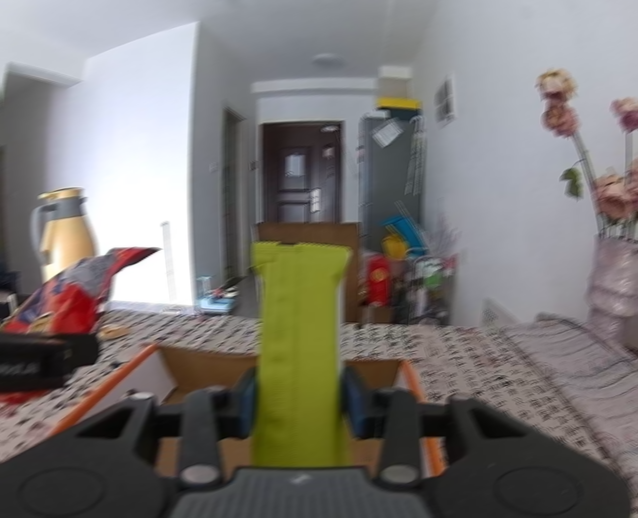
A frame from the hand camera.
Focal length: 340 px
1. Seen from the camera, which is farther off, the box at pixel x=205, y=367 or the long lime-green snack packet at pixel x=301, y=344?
The box.
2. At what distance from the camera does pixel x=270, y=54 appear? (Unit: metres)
About 3.38 m.
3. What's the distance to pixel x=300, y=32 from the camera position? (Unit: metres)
About 2.84 m.
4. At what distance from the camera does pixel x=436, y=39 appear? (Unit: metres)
About 2.12 m.
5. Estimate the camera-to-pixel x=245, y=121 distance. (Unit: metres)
About 4.01 m.
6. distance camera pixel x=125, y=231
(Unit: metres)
About 2.73 m.
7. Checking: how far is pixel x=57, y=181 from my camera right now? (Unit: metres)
About 2.69 m.
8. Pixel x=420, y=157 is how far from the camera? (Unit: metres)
About 2.91 m.
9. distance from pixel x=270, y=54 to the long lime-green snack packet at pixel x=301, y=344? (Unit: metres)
About 4.08 m.
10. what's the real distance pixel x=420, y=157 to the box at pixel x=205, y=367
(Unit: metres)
About 2.93 m.
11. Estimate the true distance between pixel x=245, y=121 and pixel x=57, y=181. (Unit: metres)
About 2.36 m.
